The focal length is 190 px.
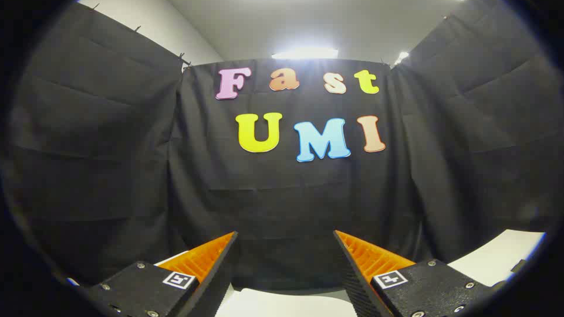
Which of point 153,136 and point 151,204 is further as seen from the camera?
point 153,136

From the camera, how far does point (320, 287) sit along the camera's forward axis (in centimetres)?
105.0

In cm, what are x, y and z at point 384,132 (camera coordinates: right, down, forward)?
(75.8, -21.8, 128.0)

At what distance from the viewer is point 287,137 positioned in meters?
1.349

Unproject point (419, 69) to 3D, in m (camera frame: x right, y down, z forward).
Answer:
(1.027, -0.769, 1.022)

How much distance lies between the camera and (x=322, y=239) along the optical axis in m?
1.136

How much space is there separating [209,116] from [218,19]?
2301 mm

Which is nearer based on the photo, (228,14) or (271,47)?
(228,14)

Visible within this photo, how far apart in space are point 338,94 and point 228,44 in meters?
2.663

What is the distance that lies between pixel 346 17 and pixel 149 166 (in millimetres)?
3172

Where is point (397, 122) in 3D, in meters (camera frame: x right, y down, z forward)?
(0.864, -0.306, 1.243)

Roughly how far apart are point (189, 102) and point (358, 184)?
4.713ft

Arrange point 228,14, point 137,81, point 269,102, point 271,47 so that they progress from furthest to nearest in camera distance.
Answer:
1. point 271,47
2. point 228,14
3. point 269,102
4. point 137,81

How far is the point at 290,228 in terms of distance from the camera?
1169mm

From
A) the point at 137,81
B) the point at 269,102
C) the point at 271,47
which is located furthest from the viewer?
the point at 271,47

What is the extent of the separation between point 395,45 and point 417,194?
302.9 cm

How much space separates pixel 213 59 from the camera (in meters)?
2.896

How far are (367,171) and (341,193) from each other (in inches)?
9.85

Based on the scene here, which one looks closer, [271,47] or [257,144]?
[257,144]

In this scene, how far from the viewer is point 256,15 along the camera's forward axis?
82.00 inches

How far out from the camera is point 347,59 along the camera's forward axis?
1533 mm

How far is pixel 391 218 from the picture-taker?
114.0 centimetres

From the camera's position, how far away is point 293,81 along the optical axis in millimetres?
1489
